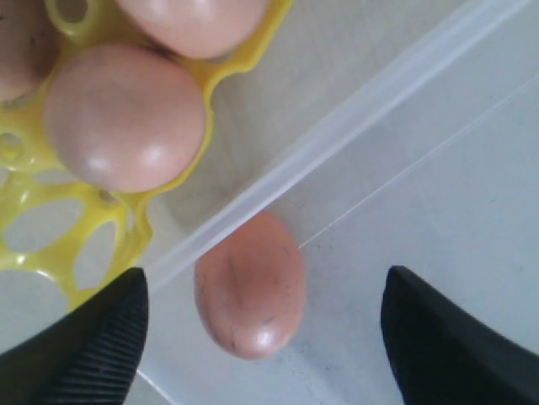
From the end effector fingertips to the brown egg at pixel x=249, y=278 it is 0.019 m.
